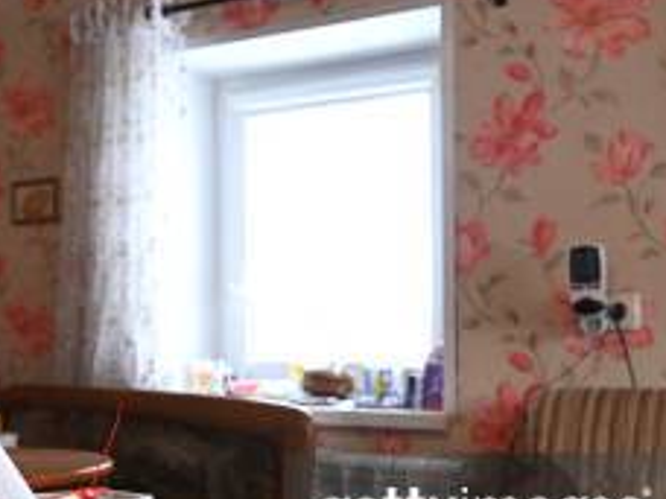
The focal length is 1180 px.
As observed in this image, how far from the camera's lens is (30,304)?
356 centimetres

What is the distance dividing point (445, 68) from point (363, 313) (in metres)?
0.78

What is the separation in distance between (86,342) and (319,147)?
906mm

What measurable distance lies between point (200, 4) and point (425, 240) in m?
0.90

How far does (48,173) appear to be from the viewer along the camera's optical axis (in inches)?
140

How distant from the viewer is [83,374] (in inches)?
128

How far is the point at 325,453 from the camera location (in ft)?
9.96

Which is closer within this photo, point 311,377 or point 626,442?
point 626,442

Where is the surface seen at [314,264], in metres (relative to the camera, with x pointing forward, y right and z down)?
(3.54, -0.06, 0.04)

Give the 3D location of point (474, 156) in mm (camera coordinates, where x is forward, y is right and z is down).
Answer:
(2978, 330, -220)

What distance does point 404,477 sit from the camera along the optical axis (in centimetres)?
288

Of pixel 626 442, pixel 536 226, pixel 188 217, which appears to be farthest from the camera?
pixel 188 217

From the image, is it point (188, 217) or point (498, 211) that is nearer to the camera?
point (498, 211)

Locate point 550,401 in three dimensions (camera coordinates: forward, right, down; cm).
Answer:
(254, 44, 32)

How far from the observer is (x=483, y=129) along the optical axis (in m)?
2.97

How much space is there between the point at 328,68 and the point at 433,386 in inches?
40.9

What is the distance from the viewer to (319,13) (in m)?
3.19

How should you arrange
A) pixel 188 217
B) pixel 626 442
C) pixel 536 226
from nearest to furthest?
pixel 626 442, pixel 536 226, pixel 188 217

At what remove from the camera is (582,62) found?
9.44ft

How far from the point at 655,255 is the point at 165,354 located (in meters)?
1.28

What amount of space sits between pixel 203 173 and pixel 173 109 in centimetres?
37

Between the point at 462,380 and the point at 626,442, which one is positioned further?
the point at 462,380

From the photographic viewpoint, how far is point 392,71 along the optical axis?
11.3ft
